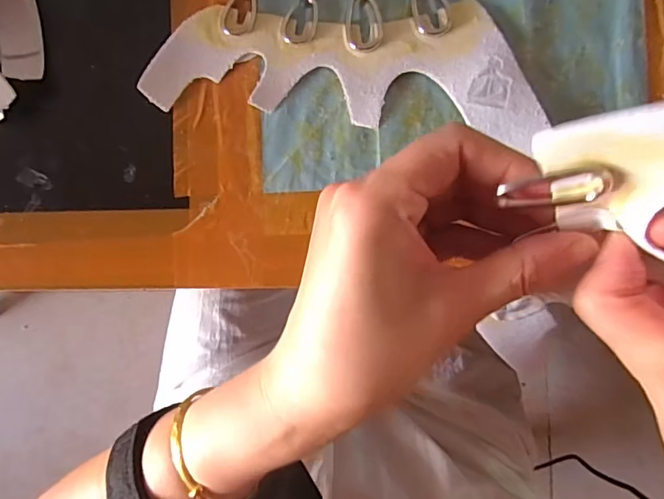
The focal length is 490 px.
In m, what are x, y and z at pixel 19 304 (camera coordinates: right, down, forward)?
(-0.678, 0.119, 1.022)

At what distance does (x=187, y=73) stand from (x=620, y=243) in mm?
228

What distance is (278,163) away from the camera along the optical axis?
0.882ft

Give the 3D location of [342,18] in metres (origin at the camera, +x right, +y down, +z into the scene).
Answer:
(0.005, -0.128, 0.272)

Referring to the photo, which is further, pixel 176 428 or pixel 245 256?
pixel 245 256

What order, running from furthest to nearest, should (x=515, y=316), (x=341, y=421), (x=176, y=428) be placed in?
(x=515, y=316) → (x=176, y=428) → (x=341, y=421)

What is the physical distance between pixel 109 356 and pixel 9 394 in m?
0.258

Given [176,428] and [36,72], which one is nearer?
[176,428]

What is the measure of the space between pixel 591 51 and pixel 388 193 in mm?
178

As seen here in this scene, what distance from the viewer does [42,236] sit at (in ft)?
0.905

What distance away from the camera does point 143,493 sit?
20.7 cm

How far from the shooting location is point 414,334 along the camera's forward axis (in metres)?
0.165

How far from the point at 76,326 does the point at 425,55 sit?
1.002m

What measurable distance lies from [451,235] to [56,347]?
1.081 meters

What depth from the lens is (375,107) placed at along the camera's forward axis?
0.869ft

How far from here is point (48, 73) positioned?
0.277 meters

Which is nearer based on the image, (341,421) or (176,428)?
(341,421)

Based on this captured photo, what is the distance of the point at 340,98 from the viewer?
0.269m

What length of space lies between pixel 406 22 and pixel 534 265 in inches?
6.45

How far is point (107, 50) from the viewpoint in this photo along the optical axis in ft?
0.915

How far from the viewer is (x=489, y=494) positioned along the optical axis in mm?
378

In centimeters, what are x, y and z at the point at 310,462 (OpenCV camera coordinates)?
(-1.6, 15.7, 35.3)

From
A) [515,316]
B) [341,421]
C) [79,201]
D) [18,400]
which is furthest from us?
[18,400]
